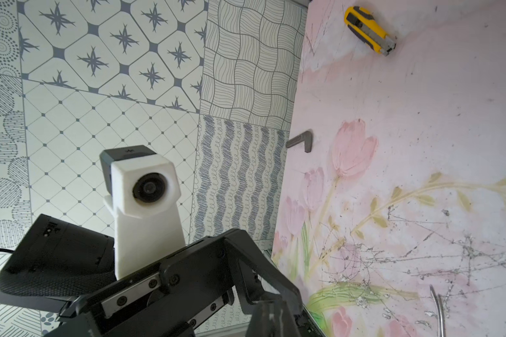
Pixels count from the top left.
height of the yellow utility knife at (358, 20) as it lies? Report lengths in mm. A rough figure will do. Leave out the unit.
21
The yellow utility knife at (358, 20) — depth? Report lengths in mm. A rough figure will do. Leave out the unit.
397
